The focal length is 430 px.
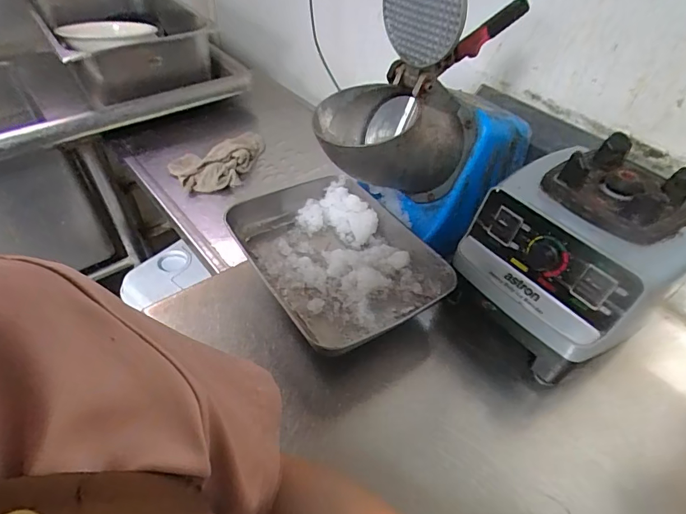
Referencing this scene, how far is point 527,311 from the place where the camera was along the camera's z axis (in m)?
0.457

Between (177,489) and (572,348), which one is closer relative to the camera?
(177,489)

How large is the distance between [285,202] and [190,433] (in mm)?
455

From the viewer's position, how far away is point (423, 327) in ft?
1.776

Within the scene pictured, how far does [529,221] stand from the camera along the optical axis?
45.3 centimetres

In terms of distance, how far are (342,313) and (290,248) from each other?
0.411ft

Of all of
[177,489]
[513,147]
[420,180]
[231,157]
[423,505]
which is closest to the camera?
[177,489]

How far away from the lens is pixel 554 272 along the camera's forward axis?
446mm

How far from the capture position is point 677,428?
20.60 inches

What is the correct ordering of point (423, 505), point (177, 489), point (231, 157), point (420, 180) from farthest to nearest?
point (231, 157) > point (420, 180) > point (423, 505) > point (177, 489)

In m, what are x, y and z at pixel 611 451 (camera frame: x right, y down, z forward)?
(0.344, 0.249, 0.553)

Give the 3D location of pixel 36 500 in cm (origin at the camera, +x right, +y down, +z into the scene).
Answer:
(-9.3, 7.4, 12.9)

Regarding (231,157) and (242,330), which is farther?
(231,157)

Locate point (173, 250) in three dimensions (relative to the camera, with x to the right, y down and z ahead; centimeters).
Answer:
(-45.1, -1.9, 113.8)

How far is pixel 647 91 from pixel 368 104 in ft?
1.225

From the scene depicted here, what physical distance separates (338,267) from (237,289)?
0.463 ft

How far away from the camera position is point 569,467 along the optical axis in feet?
1.864

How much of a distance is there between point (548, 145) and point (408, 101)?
0.750ft

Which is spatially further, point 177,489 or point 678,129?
point 678,129

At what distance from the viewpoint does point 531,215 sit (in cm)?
45.0

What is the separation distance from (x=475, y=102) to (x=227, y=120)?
0.738m

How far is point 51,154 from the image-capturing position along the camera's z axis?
0.963 meters

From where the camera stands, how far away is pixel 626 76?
0.595m
